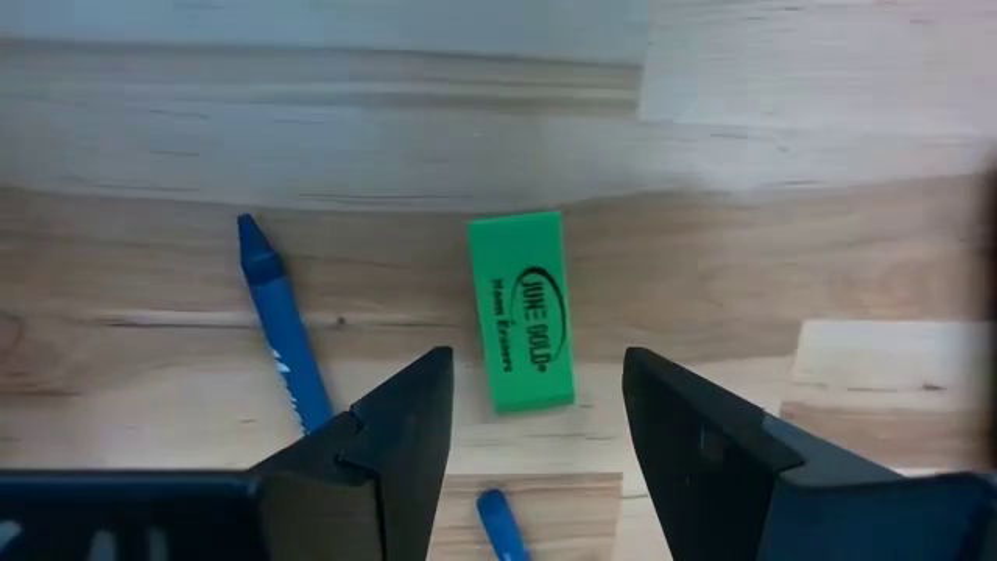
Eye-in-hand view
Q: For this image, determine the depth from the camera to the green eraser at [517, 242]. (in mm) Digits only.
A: 106
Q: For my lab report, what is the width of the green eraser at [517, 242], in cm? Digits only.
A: 1.9
